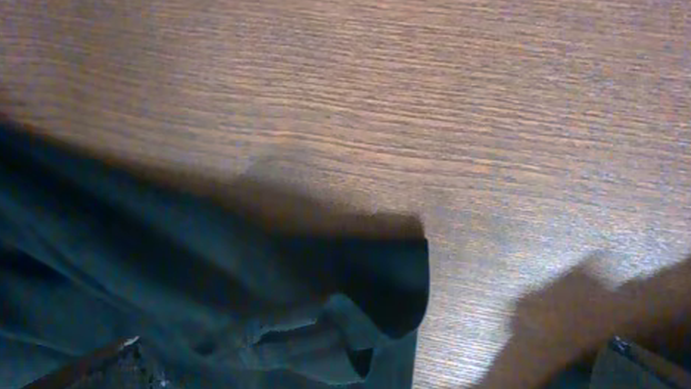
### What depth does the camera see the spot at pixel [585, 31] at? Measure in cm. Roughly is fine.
22 cm

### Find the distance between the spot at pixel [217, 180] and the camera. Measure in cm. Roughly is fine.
28 cm

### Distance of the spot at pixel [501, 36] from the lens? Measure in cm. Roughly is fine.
23 cm

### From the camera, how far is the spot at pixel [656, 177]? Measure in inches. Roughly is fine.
9 in

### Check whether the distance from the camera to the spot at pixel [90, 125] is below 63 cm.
yes

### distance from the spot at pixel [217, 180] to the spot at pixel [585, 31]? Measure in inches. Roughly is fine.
8 in

